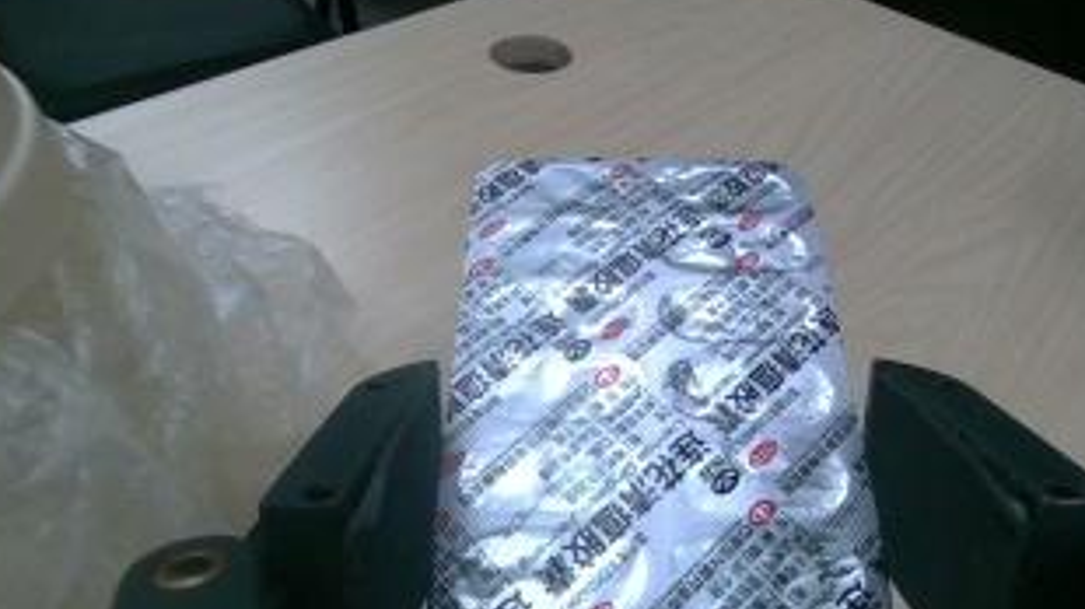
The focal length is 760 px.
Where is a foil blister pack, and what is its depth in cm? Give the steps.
Location: (659, 530)
Endpoints: (448, 415), (854, 419)
Apparent size = √((854 - 448)² + (419 - 415)²) = 406 px
Actual size ≈ 5.3 cm
Distance from the camera = focal length · actual size / apparent size = 760 · 5.3 / 406 = 9.9 cm
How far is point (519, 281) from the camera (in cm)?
11.6
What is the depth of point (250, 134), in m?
0.373
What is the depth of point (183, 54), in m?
0.826
